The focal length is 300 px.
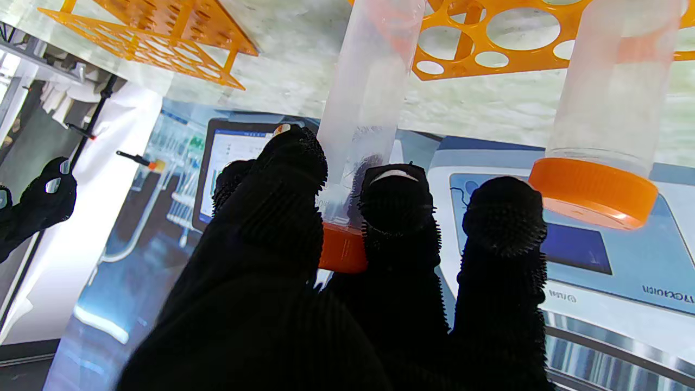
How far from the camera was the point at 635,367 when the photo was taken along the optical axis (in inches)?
15.47

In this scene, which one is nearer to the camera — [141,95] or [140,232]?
[140,232]

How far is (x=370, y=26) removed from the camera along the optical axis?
0.127m

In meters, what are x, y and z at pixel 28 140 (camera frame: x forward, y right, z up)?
(1.640, -1.780, 0.301)

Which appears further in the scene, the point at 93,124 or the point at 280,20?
the point at 93,124

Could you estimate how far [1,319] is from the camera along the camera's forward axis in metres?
1.049

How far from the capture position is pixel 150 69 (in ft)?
2.155

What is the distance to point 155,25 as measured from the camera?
0.370m

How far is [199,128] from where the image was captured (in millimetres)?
1030

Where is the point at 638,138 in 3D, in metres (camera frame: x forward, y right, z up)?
(0.091, 0.092, 0.017)

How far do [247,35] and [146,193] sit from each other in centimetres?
92.9

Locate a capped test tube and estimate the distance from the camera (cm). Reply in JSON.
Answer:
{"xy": [365, 103], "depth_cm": 12.4}

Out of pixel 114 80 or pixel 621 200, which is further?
pixel 114 80

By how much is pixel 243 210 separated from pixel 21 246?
64.93 inches

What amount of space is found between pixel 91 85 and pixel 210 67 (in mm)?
1427

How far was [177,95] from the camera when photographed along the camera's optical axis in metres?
0.856

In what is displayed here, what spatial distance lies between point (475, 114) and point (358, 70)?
9.62 inches

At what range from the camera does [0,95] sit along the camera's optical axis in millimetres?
2269
